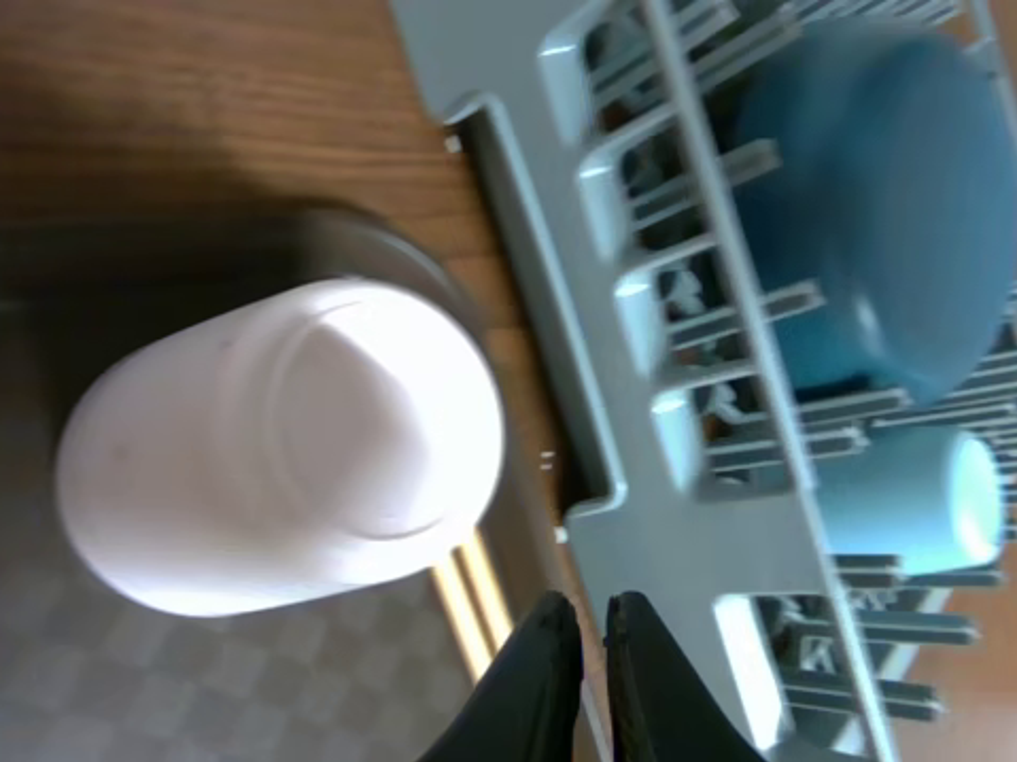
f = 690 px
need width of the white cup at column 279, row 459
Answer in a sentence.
My estimate is 0.054 m.

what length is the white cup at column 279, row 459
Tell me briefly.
About 0.103 m, I think.

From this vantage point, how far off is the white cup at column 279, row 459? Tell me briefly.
Approximately 0.113 m.

